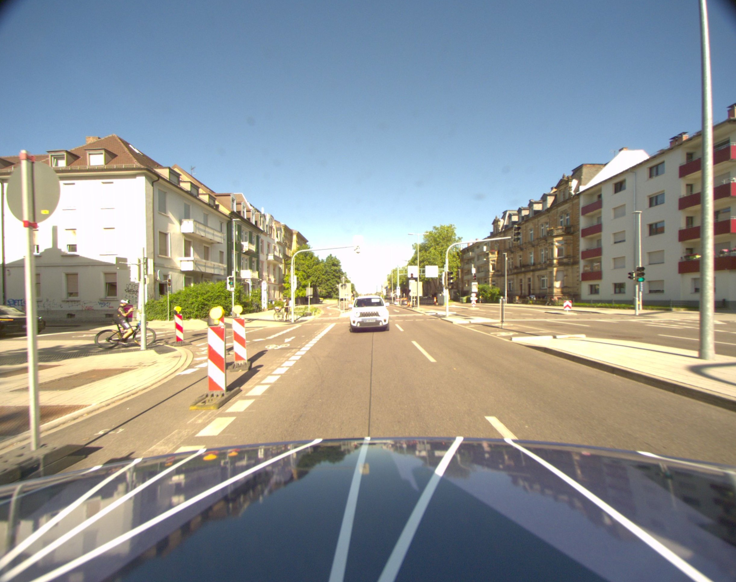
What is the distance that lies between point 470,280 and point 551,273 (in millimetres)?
33747

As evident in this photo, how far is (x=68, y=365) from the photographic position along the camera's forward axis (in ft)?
24.5

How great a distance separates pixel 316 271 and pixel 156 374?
50.2 m

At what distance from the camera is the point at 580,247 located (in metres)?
35.1

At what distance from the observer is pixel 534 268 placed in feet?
146

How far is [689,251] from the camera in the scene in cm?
2433

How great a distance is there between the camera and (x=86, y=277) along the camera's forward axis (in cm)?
2129

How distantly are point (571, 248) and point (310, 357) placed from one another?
40.8 meters

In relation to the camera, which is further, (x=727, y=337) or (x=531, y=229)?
(x=531, y=229)

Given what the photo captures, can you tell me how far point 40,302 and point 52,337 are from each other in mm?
12431

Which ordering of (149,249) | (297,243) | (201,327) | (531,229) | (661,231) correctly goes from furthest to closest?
1. (297,243)
2. (531,229)
3. (661,231)
4. (149,249)
5. (201,327)

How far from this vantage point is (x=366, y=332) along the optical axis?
13.2 metres

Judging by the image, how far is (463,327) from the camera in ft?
46.8

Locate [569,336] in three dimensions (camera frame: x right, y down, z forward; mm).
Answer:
(7646, 1755, 10366)

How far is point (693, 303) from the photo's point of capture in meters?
23.0

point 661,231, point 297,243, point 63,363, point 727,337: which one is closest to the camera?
point 63,363

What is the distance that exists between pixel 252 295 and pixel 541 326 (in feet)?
100

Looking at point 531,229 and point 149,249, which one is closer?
point 149,249

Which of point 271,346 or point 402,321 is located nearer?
point 271,346

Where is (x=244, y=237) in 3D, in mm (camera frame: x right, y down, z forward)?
(-17113, -7340, 38337)

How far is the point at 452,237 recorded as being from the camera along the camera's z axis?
225 feet

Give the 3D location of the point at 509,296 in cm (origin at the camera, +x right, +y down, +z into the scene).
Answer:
(2534, 112, 4898)

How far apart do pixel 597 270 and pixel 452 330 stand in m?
30.4
